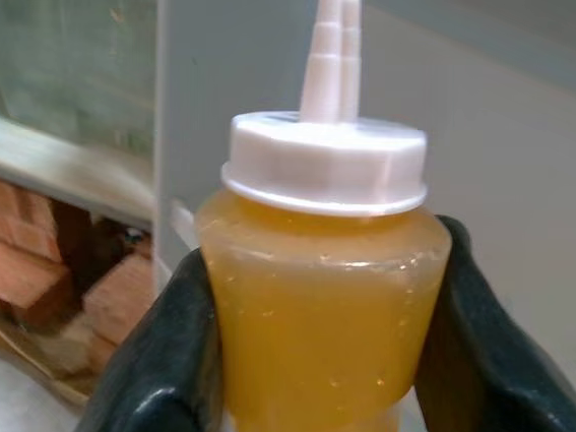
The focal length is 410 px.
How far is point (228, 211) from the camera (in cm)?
6.8
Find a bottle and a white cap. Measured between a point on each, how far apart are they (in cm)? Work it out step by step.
Bottle: pixel (324, 251), depth ≈ 5.9 cm
White cap: pixel (324, 162), depth ≈ 5.9 cm
Offset in the image plane ≈ 1.3 cm
Depth offset = 5.9 - 5.9 = 0.0 cm
Straight-line distance = √(offset in the image plane² + depth offset²) = √(1.3² + 0.0²) = 1.3 cm
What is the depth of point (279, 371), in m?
0.068
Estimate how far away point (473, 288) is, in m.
0.066
